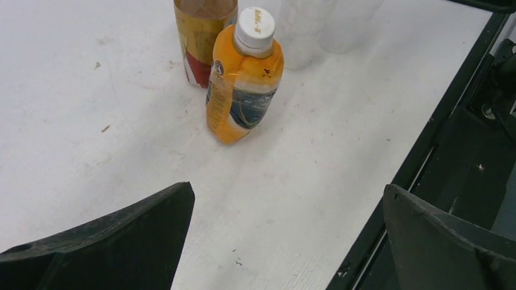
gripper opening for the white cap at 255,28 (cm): 2.8
